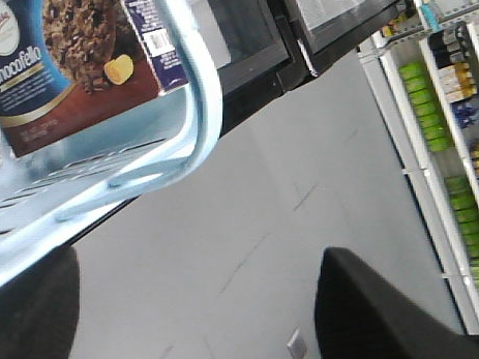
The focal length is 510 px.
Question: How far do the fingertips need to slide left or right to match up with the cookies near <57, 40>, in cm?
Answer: left: 9.2

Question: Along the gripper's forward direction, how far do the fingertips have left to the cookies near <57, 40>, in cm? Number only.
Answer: 24.0

